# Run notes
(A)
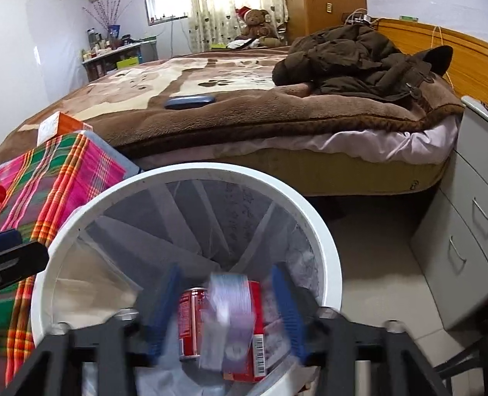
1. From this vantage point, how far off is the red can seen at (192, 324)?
I'd estimate 22.6 cm.
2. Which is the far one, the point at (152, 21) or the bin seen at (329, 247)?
I think the point at (152, 21).
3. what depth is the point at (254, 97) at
That's 53.4 cm.
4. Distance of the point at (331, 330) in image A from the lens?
Close to 6.6 cm.
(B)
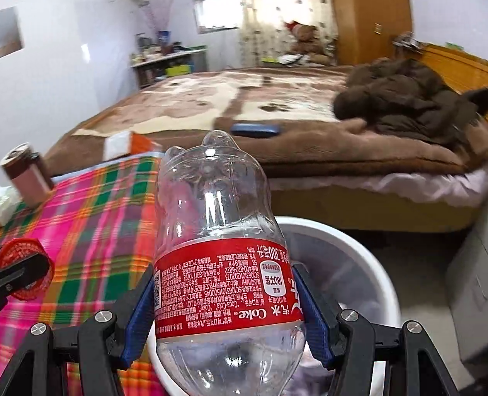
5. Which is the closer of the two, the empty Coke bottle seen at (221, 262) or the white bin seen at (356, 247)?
That's the empty Coke bottle.
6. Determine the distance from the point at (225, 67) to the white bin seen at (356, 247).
Estimated: 263.9 cm.
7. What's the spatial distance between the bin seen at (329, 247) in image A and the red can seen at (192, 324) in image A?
16.8 cm or so.
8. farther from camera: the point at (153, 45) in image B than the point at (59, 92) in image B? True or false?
true
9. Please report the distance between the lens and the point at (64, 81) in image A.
Its depth is about 155.4 cm.
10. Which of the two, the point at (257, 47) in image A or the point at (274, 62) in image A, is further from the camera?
The more distant is the point at (257, 47) in image A.
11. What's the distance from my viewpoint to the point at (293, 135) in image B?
The depth is 59.8 cm.
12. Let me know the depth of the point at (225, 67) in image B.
I'd say 237.9 cm.
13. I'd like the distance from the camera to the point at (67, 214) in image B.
That's 34.3 cm.
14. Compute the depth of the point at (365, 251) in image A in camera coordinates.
I'd say 73.4 cm.
